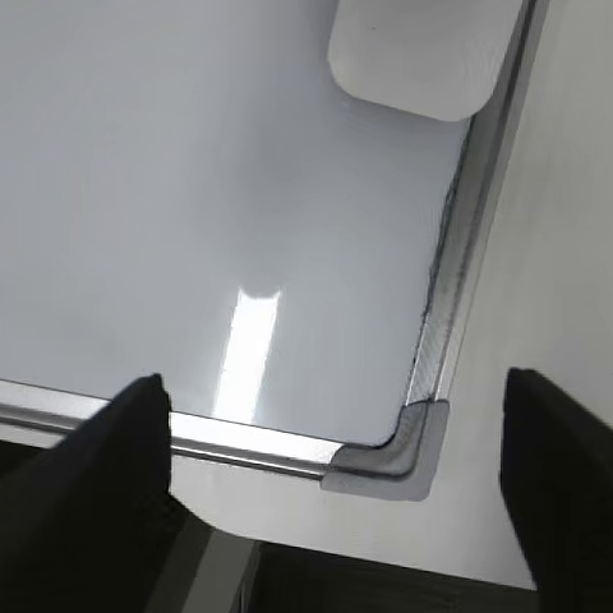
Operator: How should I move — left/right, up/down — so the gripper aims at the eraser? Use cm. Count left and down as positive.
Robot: (-3.5, -5.3)
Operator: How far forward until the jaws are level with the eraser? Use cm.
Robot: 14.9
